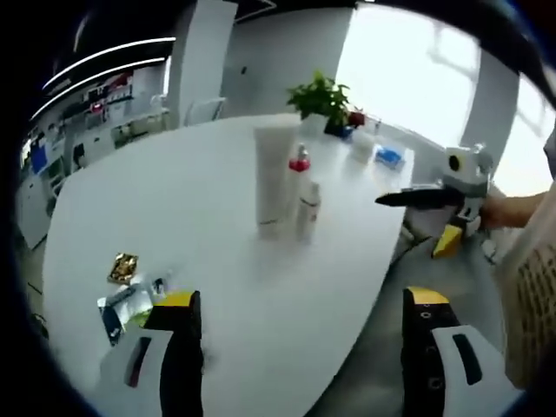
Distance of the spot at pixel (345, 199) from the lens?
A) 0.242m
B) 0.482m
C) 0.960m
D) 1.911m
B

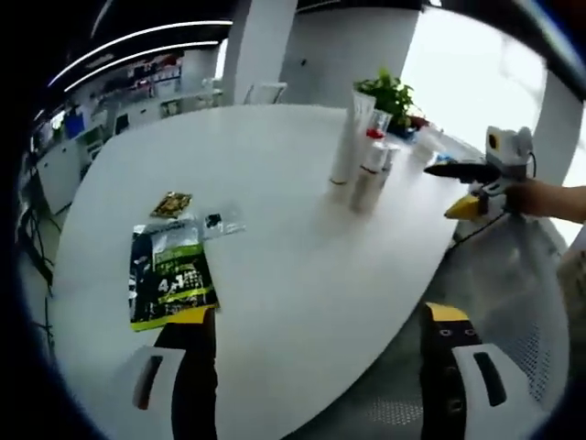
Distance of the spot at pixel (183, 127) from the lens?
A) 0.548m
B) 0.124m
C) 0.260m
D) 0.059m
A

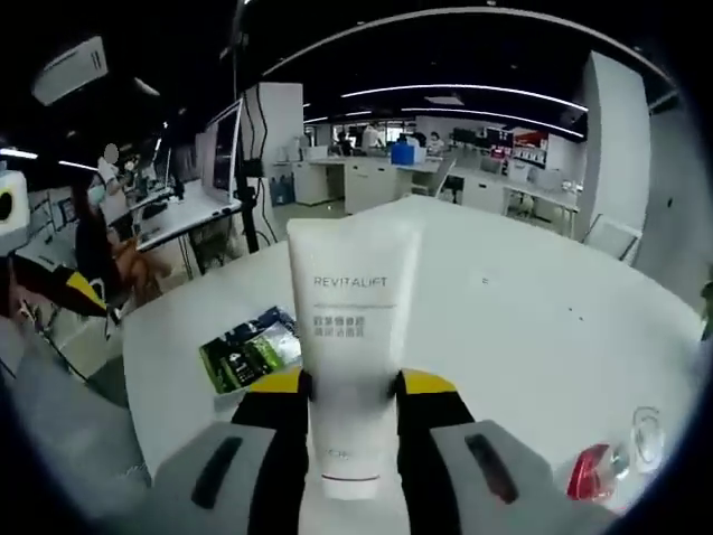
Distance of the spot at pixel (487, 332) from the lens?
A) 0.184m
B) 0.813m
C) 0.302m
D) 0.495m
C

